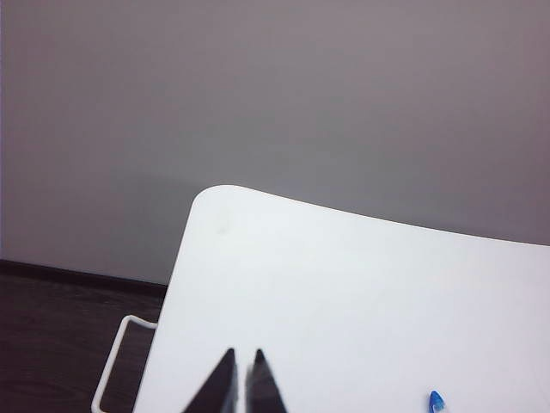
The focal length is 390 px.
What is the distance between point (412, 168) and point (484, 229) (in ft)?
0.89

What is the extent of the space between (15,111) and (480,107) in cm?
93.6

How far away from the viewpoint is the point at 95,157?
2.855 ft

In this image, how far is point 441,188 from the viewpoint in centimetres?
88.3

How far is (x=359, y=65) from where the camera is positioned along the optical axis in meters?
0.72

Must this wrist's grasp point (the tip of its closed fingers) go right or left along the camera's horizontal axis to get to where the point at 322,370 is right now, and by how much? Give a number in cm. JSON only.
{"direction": "right", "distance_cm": 4.2}

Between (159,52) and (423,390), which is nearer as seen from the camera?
(423,390)

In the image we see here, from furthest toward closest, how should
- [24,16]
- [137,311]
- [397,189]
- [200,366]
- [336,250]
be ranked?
[137,311], [397,189], [24,16], [336,250], [200,366]

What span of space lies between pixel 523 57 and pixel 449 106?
0.14 metres

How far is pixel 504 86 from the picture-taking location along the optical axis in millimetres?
732

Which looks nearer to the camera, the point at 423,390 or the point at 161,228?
the point at 423,390

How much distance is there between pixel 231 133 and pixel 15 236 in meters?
0.68

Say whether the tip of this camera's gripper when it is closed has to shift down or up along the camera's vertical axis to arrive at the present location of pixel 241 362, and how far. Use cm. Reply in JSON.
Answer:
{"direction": "down", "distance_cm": 8.4}

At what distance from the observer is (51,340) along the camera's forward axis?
1007mm

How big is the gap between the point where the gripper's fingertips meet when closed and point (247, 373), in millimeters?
226

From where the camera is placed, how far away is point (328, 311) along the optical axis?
36.5 cm

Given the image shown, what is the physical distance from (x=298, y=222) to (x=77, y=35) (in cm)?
56.1

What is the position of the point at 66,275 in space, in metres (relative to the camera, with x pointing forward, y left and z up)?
(1.126, 0.619, -0.196)

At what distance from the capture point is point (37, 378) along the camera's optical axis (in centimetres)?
93.2

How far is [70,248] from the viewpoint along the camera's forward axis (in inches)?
41.89

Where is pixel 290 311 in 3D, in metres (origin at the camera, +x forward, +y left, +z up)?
(0.356, -0.008, -0.095)

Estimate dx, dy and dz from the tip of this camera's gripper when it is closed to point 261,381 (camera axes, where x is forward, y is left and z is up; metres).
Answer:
(-0.011, -0.005, 0.001)

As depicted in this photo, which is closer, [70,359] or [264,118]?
[264,118]

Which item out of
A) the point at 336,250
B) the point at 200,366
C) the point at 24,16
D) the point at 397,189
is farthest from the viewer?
the point at 397,189

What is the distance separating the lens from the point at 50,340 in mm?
1006

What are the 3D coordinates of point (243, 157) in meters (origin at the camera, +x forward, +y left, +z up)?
(0.850, 0.085, 0.110)

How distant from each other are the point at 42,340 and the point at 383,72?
103.3 cm
